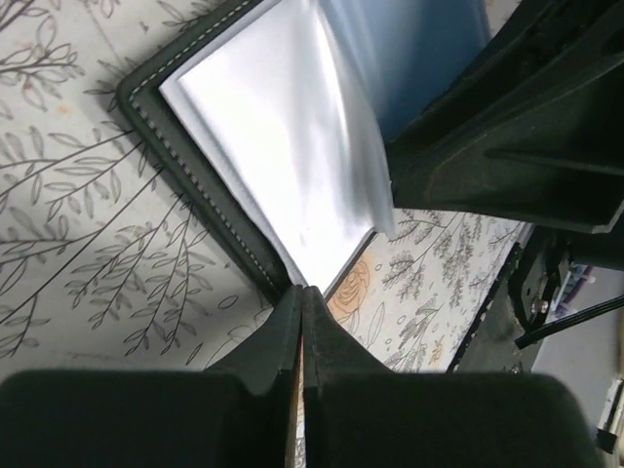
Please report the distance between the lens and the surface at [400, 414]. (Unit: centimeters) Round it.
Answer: About 3 centimeters.
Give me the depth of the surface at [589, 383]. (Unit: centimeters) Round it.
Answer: Depth: 55 centimeters.
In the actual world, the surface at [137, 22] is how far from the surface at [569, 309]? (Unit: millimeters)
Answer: About 438 millimeters.
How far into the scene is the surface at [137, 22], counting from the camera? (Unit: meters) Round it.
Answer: Close to 0.10 meters.
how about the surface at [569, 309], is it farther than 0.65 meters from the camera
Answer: No
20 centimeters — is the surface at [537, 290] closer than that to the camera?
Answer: No
